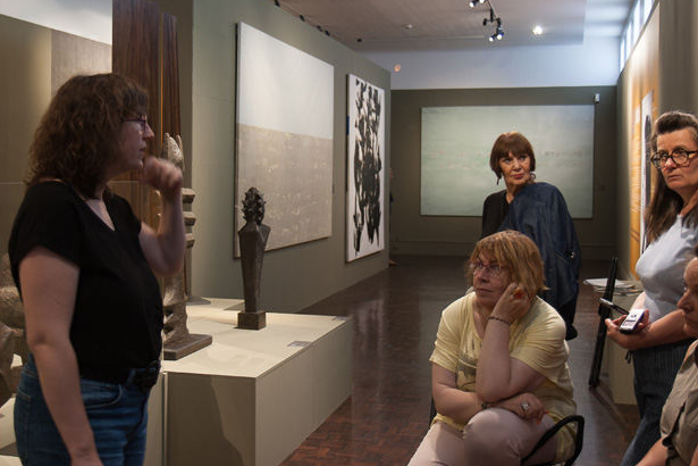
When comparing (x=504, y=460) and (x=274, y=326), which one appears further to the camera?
(x=274, y=326)

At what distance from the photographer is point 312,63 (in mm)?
8948

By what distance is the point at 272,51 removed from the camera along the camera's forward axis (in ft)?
25.1

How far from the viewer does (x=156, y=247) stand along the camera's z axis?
1812 mm

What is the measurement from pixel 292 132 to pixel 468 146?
311 inches

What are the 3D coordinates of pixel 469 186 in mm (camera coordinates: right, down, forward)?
(2369, -910, 15682)

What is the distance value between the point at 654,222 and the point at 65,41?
22.9 ft

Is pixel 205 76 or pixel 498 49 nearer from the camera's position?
pixel 205 76

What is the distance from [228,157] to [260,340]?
251cm

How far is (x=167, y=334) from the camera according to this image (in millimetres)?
4287

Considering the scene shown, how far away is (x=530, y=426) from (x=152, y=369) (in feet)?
4.28

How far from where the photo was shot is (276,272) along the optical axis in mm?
7991

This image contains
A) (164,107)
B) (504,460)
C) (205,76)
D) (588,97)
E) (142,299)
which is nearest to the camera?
(142,299)

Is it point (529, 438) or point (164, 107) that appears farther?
point (164, 107)

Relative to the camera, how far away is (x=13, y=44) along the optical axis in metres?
7.40

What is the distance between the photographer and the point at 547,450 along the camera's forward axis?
8.22 ft

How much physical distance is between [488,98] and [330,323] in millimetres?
11028

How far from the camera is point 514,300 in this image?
248 cm

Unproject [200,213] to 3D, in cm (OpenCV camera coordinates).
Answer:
(-118, -16, 623)

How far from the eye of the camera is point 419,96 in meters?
15.7

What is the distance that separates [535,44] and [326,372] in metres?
11.6

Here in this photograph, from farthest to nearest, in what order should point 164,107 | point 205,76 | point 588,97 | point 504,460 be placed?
point 588,97
point 205,76
point 164,107
point 504,460

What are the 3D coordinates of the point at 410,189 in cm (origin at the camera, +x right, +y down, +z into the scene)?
(124, -89, 1605)
